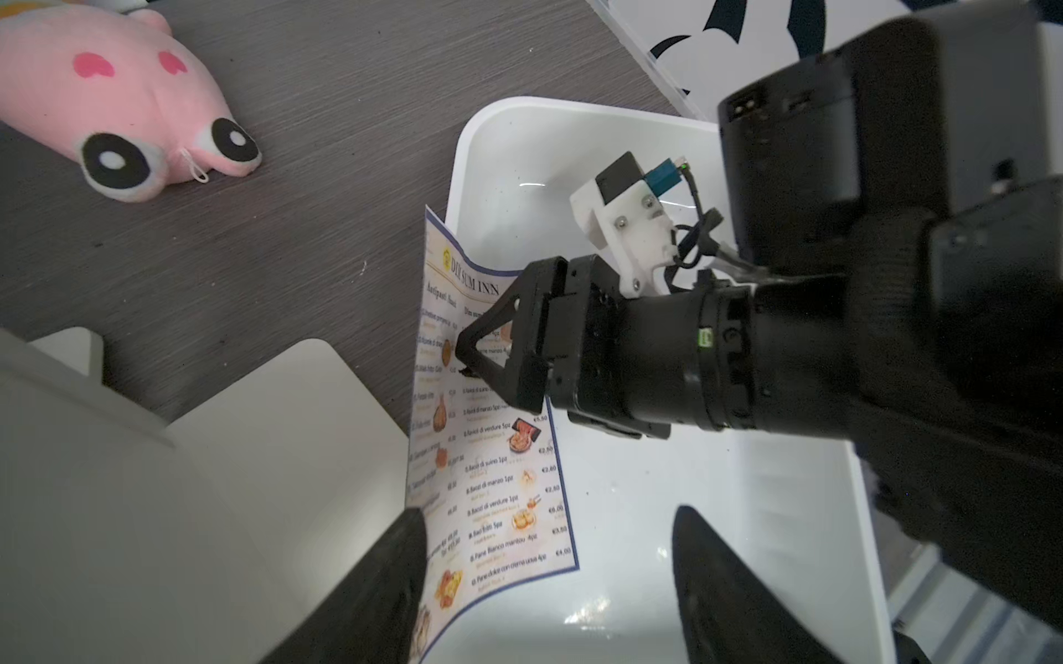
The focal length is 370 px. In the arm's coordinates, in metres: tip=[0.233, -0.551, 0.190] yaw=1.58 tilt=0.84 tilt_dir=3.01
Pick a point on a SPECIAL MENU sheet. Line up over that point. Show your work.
SPECIAL MENU sheet: pixel (485, 482)
Going straight down, the gripper lands at: (504, 492)
Offset right in the image ≈ -0.013 m
Offset up in the image ≈ 0.006 m
Image right, in the arm's axes = (cos(yaw), sin(yaw)) = (cos(1.58), sin(1.58)) = (-0.009, 1.000)
Image up, in the arm's axes = (-sin(yaw), cos(yaw)) = (-1.000, -0.009)
Move = offset right * image right + offset up * image up = -0.013 * (-0.009, 1.000) + 0.006 * (-1.000, -0.009) = (-0.006, -0.013) m
Target = tip + move = (0.233, -0.551) + (-0.006, -0.013) = (0.227, -0.564) m
Distance to move = sqrt((-0.006)^2 + (-0.013)^2) = 0.014 m
Lined up to begin with (within 0.02 m)? 0.014 < 0.02, so yes
